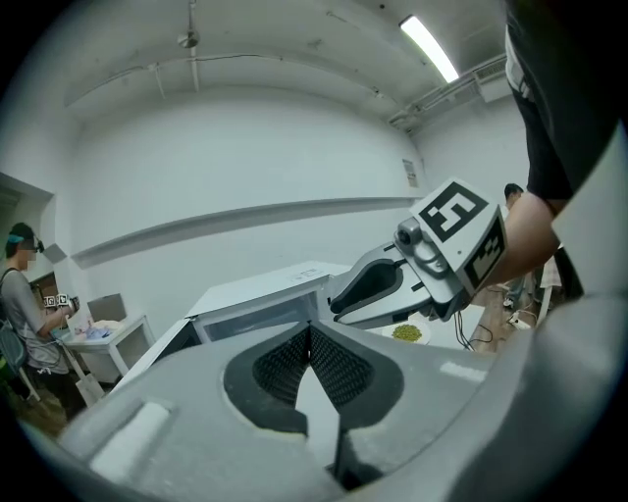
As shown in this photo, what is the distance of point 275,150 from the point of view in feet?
4.389

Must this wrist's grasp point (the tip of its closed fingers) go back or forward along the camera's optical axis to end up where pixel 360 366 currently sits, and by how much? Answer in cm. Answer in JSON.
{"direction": "back", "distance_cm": 5.2}

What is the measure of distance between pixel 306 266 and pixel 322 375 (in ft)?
1.544

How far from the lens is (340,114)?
1.705 metres

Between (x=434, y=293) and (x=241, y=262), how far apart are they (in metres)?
1.466

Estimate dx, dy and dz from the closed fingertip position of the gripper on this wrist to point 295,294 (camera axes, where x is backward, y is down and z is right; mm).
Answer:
(-246, 58, -47)

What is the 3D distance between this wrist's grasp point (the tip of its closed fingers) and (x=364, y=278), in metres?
0.094

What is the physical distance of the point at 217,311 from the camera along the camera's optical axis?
0.918ft

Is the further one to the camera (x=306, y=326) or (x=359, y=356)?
(x=306, y=326)

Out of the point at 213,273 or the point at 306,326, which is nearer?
the point at 306,326

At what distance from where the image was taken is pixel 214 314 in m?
0.278

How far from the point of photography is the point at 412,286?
12.6cm

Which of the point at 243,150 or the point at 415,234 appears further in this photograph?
the point at 243,150

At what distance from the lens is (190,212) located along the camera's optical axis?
1041 mm

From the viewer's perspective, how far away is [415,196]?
2371 mm

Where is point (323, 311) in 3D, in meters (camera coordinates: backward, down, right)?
(-0.391, 0.170, 0.032)

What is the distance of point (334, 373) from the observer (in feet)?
0.240

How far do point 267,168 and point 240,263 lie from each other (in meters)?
0.958

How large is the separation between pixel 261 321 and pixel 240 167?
4.344ft

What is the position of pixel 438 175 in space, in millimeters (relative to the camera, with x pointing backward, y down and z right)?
(-2373, -1549, 2649)

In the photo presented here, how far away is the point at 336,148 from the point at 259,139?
92.8 cm

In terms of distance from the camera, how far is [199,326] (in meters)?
0.258

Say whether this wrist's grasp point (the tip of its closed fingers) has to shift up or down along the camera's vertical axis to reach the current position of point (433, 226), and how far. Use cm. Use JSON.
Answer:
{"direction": "up", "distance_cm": 7.4}

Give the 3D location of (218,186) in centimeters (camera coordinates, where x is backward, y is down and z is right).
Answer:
(-113.0, -55.6, -82.3)

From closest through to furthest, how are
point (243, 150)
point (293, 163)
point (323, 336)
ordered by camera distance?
point (323, 336) → point (243, 150) → point (293, 163)

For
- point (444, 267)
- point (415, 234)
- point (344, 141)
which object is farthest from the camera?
point (344, 141)

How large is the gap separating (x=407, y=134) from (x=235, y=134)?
3.478m
